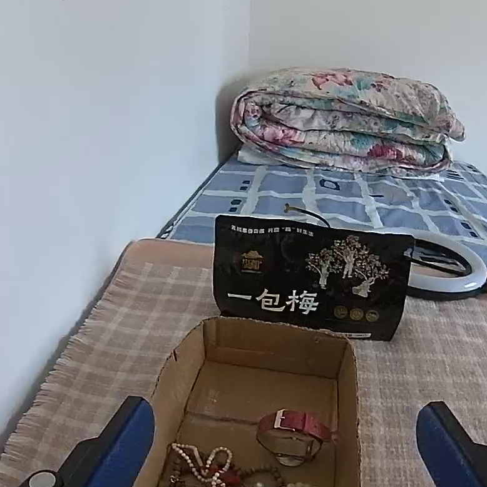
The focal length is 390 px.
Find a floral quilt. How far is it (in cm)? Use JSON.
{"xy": [358, 121], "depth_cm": 109.3}
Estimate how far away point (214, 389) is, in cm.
39.8
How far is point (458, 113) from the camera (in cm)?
143.5
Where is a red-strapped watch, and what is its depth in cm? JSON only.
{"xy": [295, 435], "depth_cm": 31.0}
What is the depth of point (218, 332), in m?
0.415
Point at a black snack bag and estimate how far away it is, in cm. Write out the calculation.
Location: (302, 274)
Edge pixels: (214, 265), (405, 289)
Span in the image = √((405 - 214)² + (289 - 265)²) = 193 px
Physical span ≈ 23.2 cm
Depth = focal length × physical span / span in the image = 390 × 23.2 / 193 = 46.9 cm
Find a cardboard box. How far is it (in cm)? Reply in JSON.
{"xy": [236, 370], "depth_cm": 42.6}
